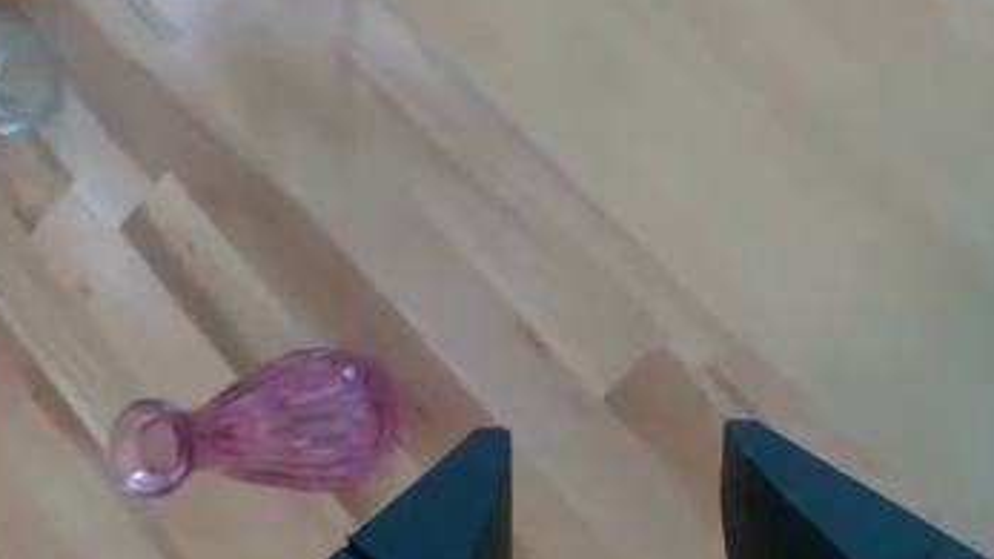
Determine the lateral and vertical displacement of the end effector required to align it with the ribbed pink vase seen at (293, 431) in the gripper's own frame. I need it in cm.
left 11.0 and down 13.0
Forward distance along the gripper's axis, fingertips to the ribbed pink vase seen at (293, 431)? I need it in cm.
24.7
